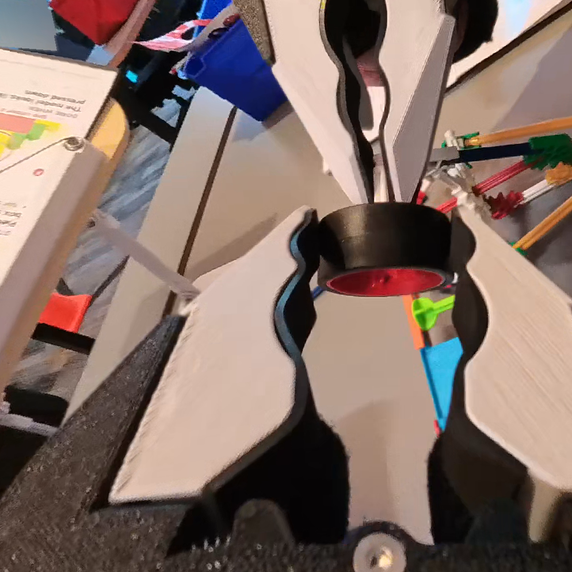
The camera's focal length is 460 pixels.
the spot at pixel (337, 453) range from camera: 28.8 centimetres
the spot at pixel (407, 69) camera depth: 13.5 centimetres
more distant: the spot at pixel (138, 276) or the black wheel @ (385, 236): the spot at pixel (138, 276)
closest to lens, the spot at pixel (23, 448) or the spot at pixel (14, 183): the spot at pixel (14, 183)
